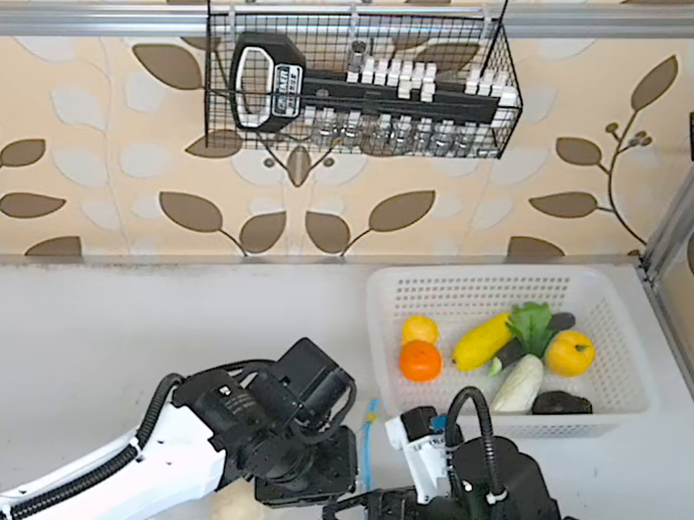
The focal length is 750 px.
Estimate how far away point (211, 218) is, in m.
1.203
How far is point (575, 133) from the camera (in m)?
1.087
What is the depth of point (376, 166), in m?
1.127
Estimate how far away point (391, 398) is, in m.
0.940
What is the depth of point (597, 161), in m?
1.118
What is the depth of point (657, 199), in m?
1.172
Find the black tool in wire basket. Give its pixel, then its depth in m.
(268, 101), 0.876 m
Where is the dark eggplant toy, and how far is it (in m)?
(550, 400), 0.990 m
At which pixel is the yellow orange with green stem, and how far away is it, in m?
(571, 352), 1.042 m
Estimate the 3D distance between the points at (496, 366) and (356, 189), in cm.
34.0
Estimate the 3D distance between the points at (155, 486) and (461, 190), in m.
0.826
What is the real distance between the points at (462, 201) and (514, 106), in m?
0.344
